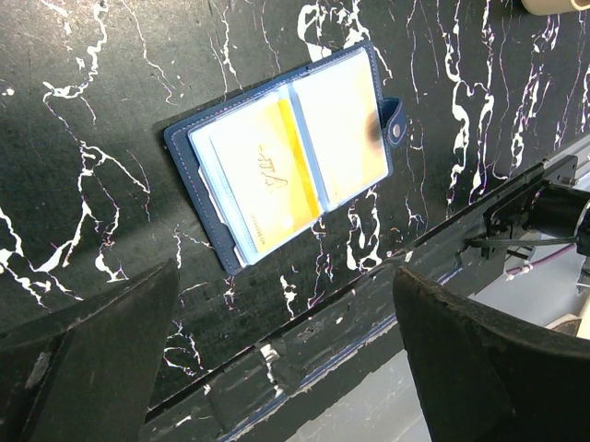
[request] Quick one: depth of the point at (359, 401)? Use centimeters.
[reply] 38.9 cm
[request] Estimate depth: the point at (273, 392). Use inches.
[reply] 12.3 in
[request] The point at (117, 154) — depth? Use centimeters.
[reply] 18.6 cm
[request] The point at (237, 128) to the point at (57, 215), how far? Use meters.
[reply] 0.103 m
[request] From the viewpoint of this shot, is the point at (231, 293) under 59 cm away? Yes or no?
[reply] yes
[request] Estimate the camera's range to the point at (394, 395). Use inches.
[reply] 16.9 in
